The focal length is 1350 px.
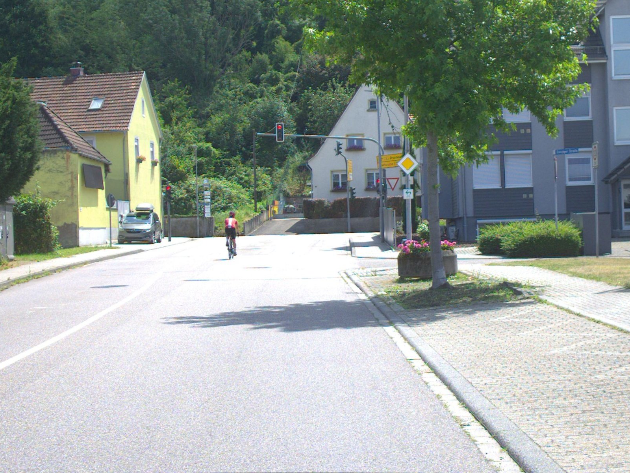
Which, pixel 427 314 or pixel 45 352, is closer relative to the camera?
pixel 45 352

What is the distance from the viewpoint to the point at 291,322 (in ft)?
61.5

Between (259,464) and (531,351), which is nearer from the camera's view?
(259,464)

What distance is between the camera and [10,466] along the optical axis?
26.7ft

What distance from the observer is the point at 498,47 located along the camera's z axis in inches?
815

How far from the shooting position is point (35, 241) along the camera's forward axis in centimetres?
4883

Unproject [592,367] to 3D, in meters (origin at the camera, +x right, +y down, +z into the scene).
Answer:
(2.51, 1.17, 12.24)

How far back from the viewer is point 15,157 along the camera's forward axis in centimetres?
4023

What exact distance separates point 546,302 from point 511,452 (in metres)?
10.8

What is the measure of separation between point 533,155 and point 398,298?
3383cm

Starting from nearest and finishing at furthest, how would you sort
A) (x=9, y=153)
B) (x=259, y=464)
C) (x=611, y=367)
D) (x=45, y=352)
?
(x=259, y=464), (x=611, y=367), (x=45, y=352), (x=9, y=153)

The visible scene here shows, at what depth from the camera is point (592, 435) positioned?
29.3 feet

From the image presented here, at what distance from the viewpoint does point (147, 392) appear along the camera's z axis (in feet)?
37.4

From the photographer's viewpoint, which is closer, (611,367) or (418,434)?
(418,434)

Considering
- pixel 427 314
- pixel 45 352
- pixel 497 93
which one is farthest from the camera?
pixel 497 93

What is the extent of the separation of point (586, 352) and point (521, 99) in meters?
11.0

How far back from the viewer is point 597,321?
53.6 feet

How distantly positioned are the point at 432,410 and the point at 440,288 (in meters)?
12.6

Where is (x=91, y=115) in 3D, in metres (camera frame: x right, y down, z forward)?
(-12.61, -6.77, 75.84)

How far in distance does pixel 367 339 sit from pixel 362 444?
723cm

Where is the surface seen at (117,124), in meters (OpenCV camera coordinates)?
(-10.92, -6.17, 74.59)

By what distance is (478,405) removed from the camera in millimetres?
10541

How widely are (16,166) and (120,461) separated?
3307 cm
